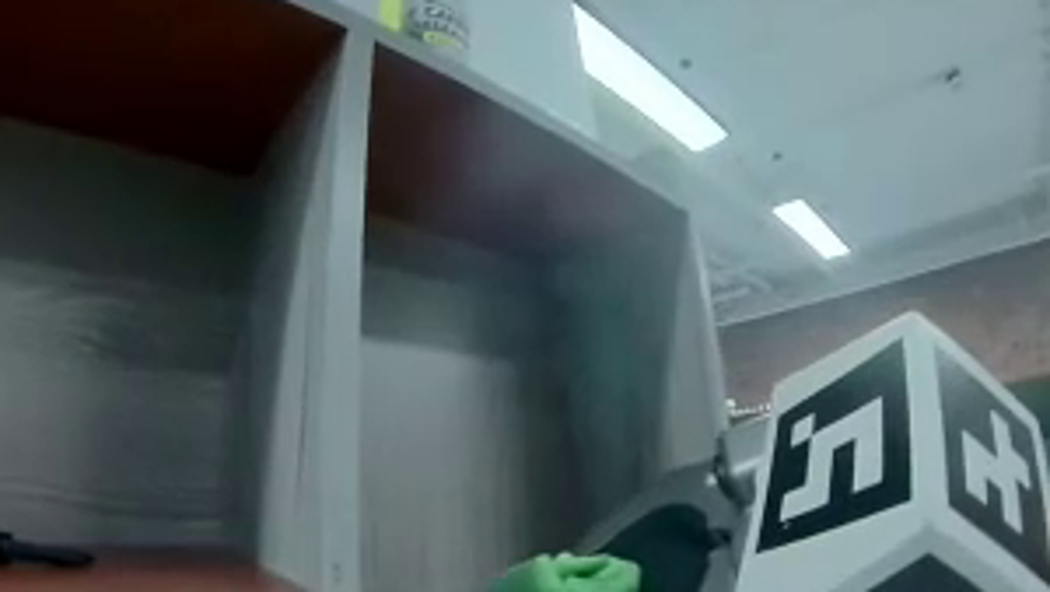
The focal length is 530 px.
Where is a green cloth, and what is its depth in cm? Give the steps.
Location: (565, 583)
Edge pixels: (510, 574), (639, 584)
Apparent span = sqrt((639 - 510)^2 + (584 - 574)^2) = 129 px
Real span: about 5.5 cm
Distance from the camera = focal length * real span / apparent span = 530 * 5.5 / 129 = 22.6 cm
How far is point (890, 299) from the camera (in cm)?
405.3
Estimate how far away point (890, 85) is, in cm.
217.8
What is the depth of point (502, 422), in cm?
37.0
